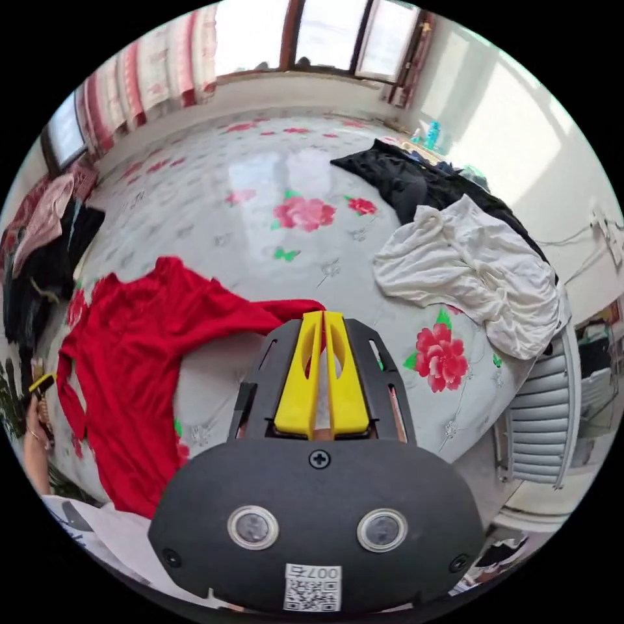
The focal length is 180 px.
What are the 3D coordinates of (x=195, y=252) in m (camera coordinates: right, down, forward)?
(-0.351, -0.196, 0.468)

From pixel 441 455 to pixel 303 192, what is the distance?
0.940 metres

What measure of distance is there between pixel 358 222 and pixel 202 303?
535mm

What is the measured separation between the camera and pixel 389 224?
0.570 m

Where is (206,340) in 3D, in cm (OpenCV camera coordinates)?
(-23.8, 5.2, 37.1)

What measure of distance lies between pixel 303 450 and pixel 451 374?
526 millimetres

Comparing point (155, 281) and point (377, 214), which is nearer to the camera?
point (155, 281)

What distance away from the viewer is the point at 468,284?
1.474 ft

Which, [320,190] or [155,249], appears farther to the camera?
[320,190]

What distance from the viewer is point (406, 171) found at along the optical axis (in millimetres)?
690

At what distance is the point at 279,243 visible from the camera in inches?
19.45

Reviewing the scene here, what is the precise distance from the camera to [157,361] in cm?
34.1

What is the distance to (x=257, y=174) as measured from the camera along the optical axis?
643mm

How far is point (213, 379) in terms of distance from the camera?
0.351 metres

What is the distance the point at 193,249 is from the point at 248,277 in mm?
232

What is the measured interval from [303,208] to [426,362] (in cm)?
60.4

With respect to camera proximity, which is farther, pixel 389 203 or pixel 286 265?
pixel 389 203

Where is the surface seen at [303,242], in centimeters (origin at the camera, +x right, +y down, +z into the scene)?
(-2.2, -21.5, 50.1)

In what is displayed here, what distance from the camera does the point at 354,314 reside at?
0.430 m

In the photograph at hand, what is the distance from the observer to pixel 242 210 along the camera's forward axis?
1.782 feet

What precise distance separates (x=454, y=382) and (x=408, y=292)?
281 mm
